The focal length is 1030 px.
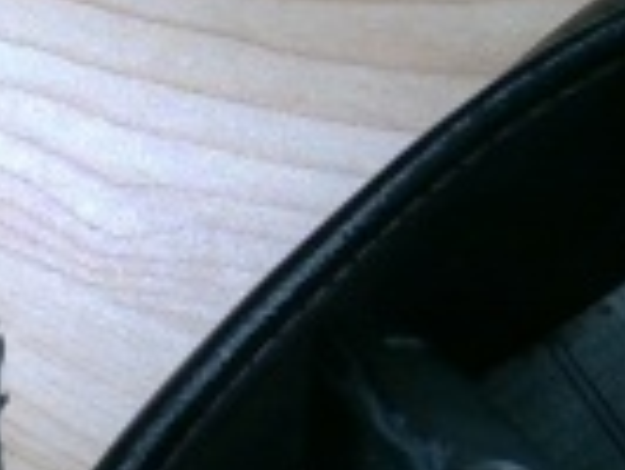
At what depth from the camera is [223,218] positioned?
16.7 cm

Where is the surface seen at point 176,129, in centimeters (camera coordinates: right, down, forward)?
(-2.3, -1.8, 17.2)

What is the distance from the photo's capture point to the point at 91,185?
0.551 ft

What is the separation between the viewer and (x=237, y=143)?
0.172m

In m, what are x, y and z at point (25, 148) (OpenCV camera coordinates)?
(-0.048, -0.015, 0.170)

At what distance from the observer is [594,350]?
0.516ft

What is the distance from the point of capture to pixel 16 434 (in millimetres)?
154

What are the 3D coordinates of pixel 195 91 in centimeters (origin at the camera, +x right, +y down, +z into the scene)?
(-2.0, -2.4, 17.4)

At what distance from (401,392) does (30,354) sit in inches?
3.45

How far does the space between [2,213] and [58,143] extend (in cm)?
1.5

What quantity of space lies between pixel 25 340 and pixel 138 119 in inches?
1.65

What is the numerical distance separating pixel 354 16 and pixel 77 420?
81 mm

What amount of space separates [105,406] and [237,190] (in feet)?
0.135

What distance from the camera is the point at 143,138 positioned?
0.171 meters

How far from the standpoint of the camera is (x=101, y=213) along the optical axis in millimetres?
166

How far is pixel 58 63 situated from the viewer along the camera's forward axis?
0.175 m

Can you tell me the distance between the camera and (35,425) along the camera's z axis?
0.154m
